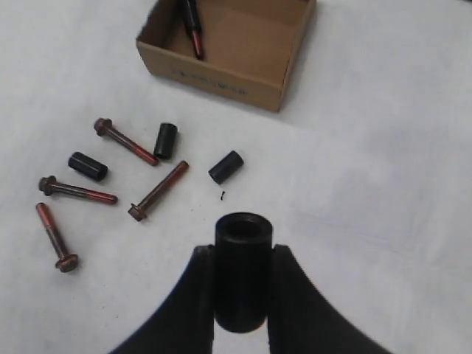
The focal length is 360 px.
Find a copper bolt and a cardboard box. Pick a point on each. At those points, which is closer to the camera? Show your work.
Copper bolt: pixel (104, 125), depth ~ 35.5 cm
Cardboard box: pixel (253, 37), depth ~ 39.1 cm
Depths: 35.5 < 39.1
Closer to the camera: copper bolt
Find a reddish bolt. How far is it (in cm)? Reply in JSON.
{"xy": [68, 262], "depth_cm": 32.1}
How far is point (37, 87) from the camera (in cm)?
38.1
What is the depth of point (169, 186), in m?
0.355
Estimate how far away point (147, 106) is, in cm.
37.3
